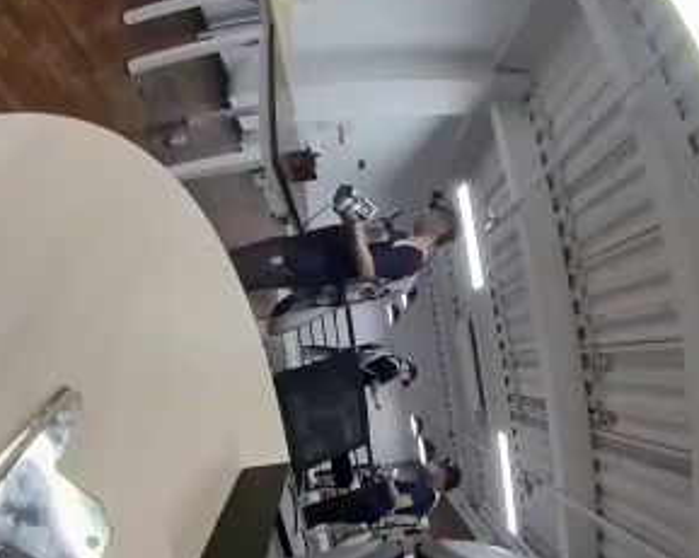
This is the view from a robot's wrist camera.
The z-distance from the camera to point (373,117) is 3.495 m.
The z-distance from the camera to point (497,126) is 3.209 m.
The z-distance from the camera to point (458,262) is 3.791 m.
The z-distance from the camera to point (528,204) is 2.979 m.
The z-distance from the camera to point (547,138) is 2.952 m.
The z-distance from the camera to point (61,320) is 0.245 m.
